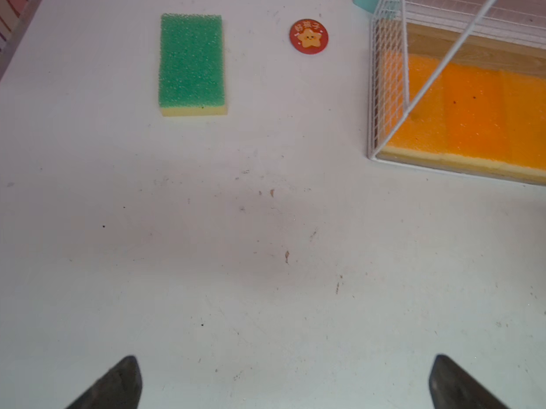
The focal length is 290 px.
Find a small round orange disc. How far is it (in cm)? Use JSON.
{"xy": [308, 34], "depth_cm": 36.7}
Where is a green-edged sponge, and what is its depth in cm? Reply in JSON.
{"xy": [191, 87], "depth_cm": 31.1}
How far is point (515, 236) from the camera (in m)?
0.32
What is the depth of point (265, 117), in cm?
33.3
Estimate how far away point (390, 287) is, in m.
0.29
